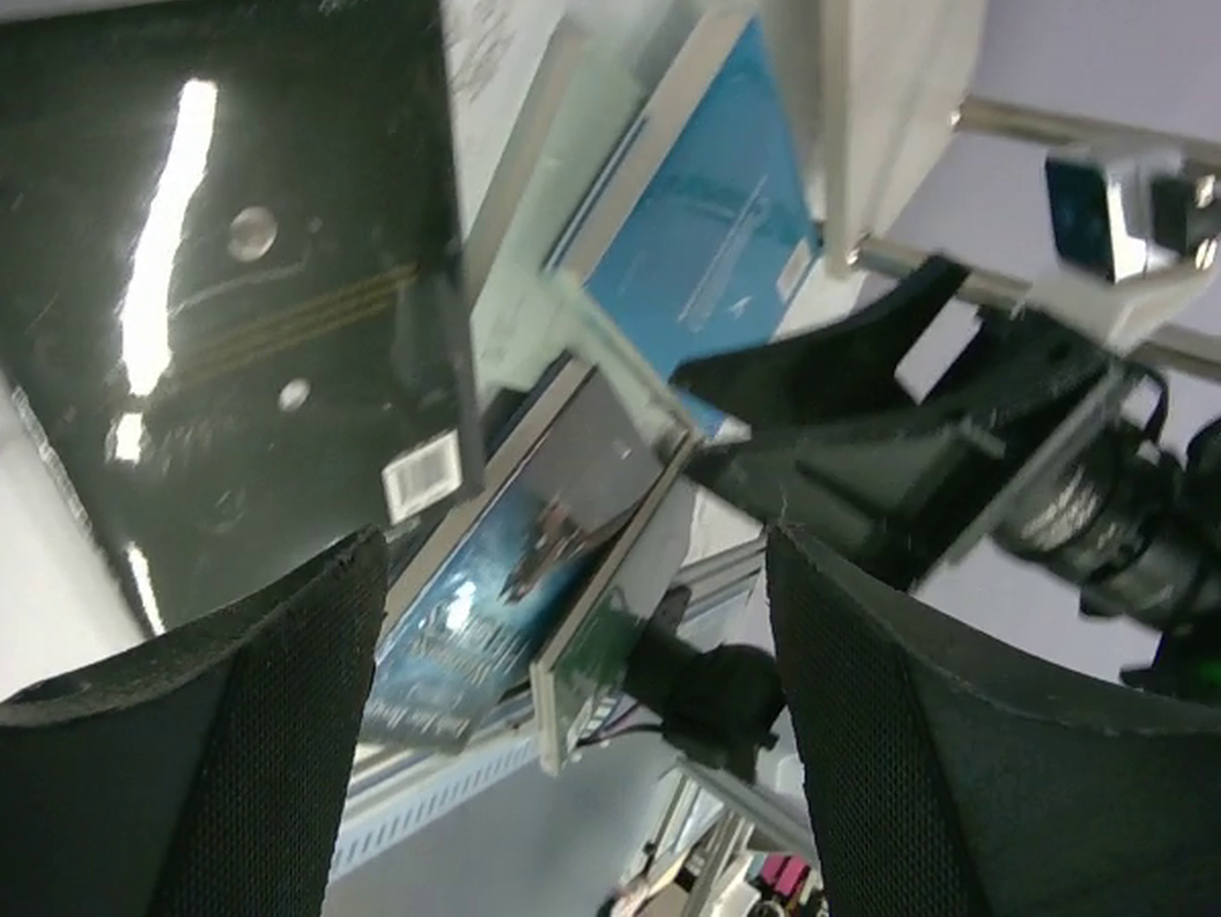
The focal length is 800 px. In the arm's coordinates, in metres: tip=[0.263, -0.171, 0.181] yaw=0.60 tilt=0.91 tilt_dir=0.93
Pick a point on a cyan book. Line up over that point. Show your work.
Cyan book: pixel (474, 605)
Going straight down, the gripper lands at: (166, 302)
Offset right in the image: about 0.098 m
Offset up in the image: about -0.210 m
Image right, in the arm's axes = (cos(yaw), sin(yaw)) = (cos(0.60), sin(0.60)) = (0.825, 0.565)
Image up, in the arm's axes = (-sin(yaw), cos(yaw)) = (-0.565, 0.825)
Move = offset right * image right + offset up * image up = 0.098 * (0.825, 0.565) + (-0.210) * (-0.565, 0.825) = (0.199, -0.118) m
New position = tip + move = (0.263, -0.171) + (0.199, -0.118) = (0.462, -0.289) m
Length of the move = sqrt(0.199^2 + (-0.118)^2) = 0.231 m
Lined up before moving (within 0.02 m)? 0.231 >= 0.02, so no
